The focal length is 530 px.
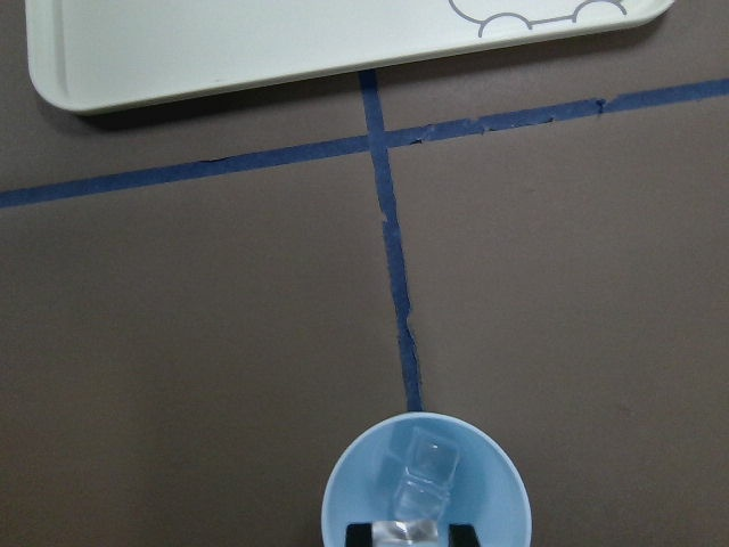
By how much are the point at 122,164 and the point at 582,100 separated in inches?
10.46

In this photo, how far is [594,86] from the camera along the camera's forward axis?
29.7 centimetres

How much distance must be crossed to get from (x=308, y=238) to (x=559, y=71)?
0.563 ft

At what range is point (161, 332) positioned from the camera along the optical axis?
29.3 cm

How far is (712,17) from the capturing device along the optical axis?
29.8 cm

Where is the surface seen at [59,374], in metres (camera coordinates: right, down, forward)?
(-0.171, 0.057, 0.293)

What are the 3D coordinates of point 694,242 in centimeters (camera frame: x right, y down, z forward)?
(17.7, -1.6, 28.3)

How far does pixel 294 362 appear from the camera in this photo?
0.940 ft

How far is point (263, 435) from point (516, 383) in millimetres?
138

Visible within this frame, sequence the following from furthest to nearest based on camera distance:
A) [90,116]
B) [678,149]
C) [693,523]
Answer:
1. [90,116]
2. [678,149]
3. [693,523]

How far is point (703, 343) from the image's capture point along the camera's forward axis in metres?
0.276

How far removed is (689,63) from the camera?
0.295 metres

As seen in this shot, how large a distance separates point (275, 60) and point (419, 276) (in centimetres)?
15.1

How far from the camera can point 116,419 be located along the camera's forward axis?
28.8 cm

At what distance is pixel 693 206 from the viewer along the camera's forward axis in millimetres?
285

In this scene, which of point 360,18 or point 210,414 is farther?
point 360,18

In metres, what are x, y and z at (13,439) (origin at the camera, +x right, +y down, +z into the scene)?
(-0.195, 0.093, 0.290)

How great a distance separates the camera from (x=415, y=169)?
11.67 inches

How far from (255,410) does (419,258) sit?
122mm

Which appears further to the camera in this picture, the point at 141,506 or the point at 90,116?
the point at 90,116

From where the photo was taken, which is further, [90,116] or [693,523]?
[90,116]

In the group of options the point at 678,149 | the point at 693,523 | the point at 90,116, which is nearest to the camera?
the point at 693,523

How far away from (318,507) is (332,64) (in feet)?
0.795
